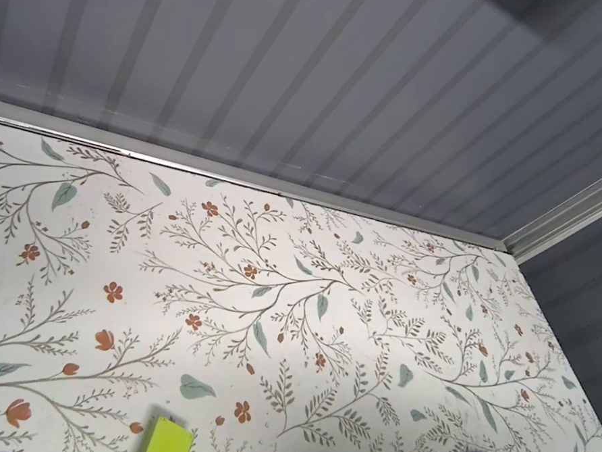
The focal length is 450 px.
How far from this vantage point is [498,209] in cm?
82.7

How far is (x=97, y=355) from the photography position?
322 mm

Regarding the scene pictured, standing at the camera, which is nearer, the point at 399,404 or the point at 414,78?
the point at 399,404

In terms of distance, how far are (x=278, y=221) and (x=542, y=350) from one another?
0.47m

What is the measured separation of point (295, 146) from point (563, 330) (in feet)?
1.91

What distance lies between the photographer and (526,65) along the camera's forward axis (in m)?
0.56

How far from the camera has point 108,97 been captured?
438 mm

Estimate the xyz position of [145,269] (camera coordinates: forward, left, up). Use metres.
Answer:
(0.385, 0.139, -0.037)

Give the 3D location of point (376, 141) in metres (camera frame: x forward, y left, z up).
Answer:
(0.599, -0.092, 0.101)

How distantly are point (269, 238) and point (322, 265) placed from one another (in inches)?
2.83

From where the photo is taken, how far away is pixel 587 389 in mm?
802

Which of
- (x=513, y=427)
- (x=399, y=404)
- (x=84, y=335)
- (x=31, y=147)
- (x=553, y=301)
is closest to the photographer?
(x=84, y=335)

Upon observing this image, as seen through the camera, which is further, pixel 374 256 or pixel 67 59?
pixel 374 256

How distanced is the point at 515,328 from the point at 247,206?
0.46 meters

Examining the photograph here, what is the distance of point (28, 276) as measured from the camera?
31.8 centimetres

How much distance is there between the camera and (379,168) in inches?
25.62

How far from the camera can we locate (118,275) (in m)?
0.36

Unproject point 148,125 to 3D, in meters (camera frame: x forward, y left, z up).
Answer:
(0.482, 0.172, 0.104)

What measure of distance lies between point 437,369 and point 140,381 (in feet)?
1.19

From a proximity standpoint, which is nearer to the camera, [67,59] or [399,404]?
[67,59]

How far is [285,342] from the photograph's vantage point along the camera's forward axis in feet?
1.45

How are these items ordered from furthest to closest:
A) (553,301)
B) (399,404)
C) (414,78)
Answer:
1. (553,301)
2. (414,78)
3. (399,404)

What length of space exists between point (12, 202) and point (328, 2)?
0.32 metres
